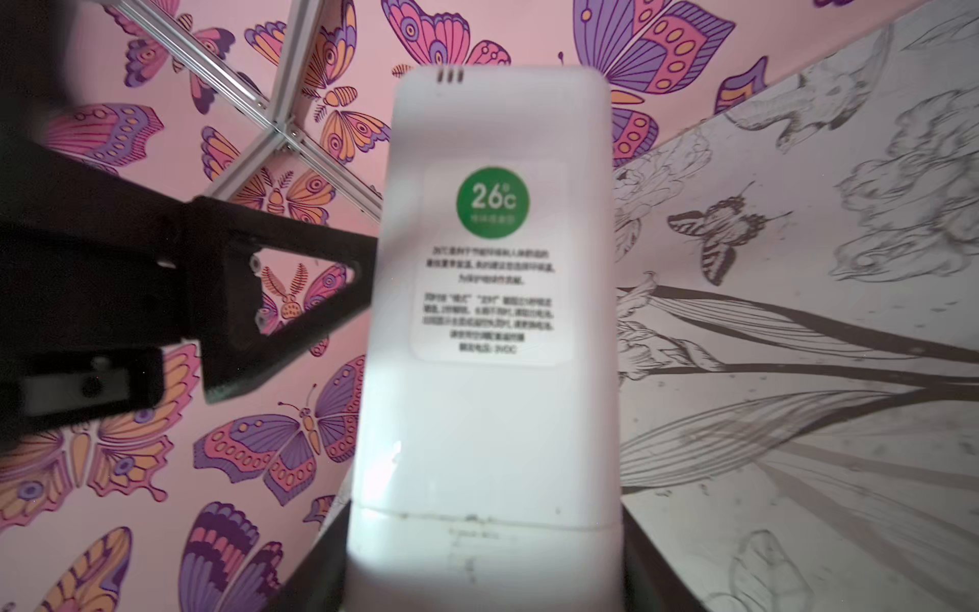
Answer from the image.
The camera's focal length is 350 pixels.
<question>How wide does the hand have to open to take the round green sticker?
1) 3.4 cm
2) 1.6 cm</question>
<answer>2)</answer>
